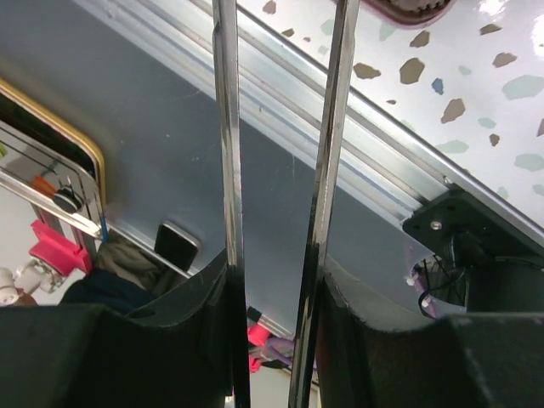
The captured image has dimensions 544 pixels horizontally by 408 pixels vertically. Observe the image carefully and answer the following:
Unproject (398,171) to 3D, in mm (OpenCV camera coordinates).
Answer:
(102, -32, 285)

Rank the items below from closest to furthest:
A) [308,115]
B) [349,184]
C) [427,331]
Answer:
[427,331] < [308,115] < [349,184]

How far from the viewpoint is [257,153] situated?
340 millimetres

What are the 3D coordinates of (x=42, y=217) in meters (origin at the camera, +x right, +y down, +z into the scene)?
(-0.570, 0.019, 0.796)

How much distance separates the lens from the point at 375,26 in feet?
0.70

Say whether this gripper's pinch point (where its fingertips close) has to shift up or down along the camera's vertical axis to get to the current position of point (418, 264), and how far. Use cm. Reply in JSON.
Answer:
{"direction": "down", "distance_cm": 4.2}

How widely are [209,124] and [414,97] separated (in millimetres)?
196

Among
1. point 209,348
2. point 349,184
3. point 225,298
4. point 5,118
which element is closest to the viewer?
point 209,348

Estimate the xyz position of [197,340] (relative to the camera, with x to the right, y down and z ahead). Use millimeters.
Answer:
(-15, 24, 62)

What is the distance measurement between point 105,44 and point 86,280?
765mm

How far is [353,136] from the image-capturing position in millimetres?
280

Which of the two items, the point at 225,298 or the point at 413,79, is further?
the point at 413,79

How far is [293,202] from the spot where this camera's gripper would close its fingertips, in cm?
22.6

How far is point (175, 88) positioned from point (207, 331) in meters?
0.30

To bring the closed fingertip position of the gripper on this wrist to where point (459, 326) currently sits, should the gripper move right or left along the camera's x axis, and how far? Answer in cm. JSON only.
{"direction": "right", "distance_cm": 1.9}

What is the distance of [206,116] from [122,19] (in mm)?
108

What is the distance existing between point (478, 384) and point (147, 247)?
0.71 metres

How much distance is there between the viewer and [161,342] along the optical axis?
0.05m

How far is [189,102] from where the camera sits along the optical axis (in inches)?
12.99

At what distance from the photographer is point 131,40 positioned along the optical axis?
30.5 centimetres

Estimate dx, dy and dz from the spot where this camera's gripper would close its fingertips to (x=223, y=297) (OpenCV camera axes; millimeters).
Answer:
(-13, 5, -61)

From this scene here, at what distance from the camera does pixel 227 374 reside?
9.3 cm

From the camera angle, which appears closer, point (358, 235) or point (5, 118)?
point (358, 235)

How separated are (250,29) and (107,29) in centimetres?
15.3

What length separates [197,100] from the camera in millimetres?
323

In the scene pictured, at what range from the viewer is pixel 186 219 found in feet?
1.70
